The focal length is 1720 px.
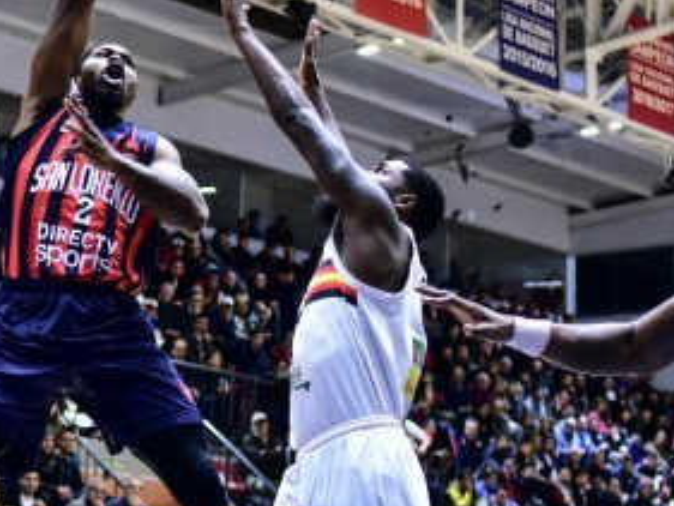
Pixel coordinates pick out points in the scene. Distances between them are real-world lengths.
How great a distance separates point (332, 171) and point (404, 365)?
650 mm

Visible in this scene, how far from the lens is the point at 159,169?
5163mm

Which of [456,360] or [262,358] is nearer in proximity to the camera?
[262,358]

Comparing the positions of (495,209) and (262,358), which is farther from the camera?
(495,209)

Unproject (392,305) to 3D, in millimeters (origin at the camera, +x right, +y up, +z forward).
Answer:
(162, -157, 5159)

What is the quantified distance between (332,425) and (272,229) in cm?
2061

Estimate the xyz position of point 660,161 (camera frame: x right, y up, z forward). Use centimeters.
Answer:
(560, 159, 3054)

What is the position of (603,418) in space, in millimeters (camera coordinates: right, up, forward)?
(4228, -2641, 28012)

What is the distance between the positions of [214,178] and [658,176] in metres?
9.07

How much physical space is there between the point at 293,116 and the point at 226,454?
14.1 m

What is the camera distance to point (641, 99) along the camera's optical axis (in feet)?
70.6

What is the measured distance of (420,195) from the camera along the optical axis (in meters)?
5.49

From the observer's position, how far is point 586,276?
111 feet

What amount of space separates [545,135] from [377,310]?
23.6m

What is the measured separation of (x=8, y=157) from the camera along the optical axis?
551 centimetres

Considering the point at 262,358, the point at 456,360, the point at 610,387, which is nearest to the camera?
the point at 262,358

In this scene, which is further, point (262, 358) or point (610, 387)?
point (610, 387)

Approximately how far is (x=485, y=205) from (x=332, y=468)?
27.2 meters

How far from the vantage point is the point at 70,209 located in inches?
206

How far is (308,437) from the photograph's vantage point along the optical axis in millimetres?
5110

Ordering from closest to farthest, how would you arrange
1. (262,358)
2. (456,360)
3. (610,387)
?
1. (262,358)
2. (456,360)
3. (610,387)

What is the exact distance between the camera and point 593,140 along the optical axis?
30.4 metres

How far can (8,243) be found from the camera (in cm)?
532
